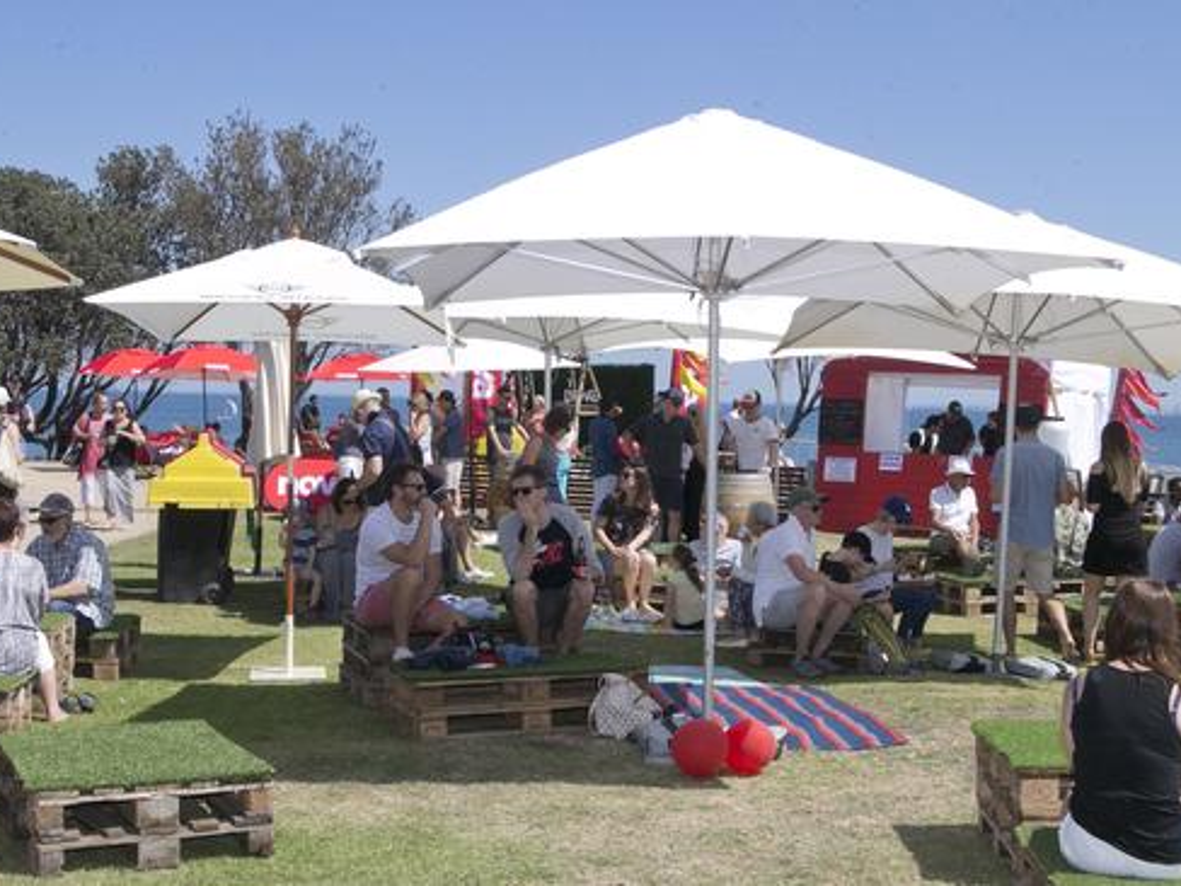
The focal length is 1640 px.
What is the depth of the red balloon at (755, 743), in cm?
744.5
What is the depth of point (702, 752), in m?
7.359
